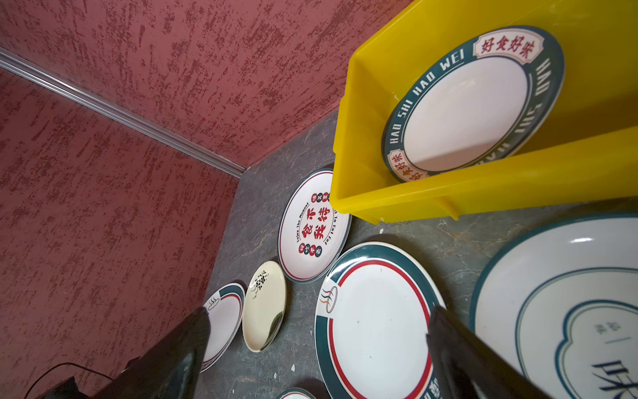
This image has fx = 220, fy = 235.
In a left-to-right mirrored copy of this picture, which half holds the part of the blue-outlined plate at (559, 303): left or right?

left

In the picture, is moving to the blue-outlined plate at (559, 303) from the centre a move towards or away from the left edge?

away from

